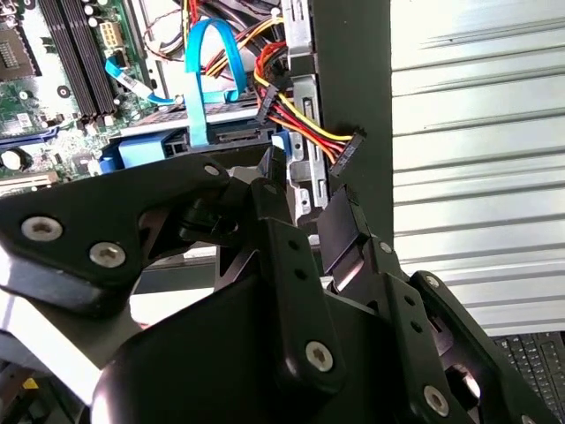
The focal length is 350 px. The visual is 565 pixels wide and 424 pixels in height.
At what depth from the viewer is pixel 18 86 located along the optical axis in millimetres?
328

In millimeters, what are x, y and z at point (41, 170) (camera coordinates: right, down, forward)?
(-253, -42, 365)

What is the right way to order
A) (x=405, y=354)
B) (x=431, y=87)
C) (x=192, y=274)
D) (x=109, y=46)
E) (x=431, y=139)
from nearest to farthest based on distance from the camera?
(x=405, y=354) → (x=192, y=274) → (x=109, y=46) → (x=431, y=87) → (x=431, y=139)

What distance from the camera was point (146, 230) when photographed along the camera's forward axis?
0.09 meters

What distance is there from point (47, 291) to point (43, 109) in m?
0.35

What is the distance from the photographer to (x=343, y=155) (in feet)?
0.55

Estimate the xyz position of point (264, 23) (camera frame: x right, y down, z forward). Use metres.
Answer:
(-0.012, -0.128, 0.239)

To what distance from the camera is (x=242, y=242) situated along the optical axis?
0.351ft

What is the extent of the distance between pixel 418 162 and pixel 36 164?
401 millimetres

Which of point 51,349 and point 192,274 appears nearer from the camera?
point 51,349

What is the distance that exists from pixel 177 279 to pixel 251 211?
14.0 centimetres

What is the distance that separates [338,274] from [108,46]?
0.967 ft

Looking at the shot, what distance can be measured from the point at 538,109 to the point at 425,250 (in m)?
0.18

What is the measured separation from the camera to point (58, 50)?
307 mm

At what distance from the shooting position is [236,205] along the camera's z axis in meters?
0.11

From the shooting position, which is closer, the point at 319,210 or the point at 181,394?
the point at 181,394

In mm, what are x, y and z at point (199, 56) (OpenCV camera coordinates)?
(-38, -71, 162)

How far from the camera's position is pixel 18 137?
0.35 meters

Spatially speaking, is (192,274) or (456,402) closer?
(456,402)

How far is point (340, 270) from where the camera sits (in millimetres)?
129

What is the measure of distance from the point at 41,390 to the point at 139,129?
2066 millimetres

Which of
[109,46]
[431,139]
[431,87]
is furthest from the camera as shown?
[431,139]

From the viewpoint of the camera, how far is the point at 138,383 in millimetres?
53
